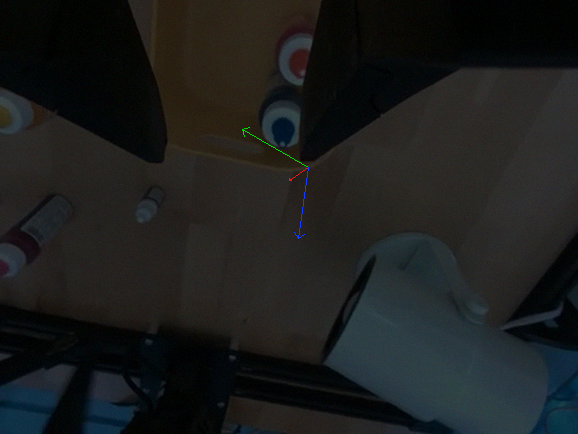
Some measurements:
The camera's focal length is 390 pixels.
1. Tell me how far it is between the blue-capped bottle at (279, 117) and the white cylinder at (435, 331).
197 millimetres
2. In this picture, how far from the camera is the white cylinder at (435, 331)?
303 millimetres
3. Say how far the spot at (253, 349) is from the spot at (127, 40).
484 millimetres
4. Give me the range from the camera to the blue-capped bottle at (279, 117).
244 millimetres
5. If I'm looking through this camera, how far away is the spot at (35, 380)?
563 millimetres
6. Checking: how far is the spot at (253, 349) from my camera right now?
515 millimetres
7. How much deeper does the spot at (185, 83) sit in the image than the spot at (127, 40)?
244 millimetres
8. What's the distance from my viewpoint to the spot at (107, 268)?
445 millimetres
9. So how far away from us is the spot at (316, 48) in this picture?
78 millimetres
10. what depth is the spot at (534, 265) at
426 millimetres
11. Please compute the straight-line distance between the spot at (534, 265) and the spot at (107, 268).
472 millimetres
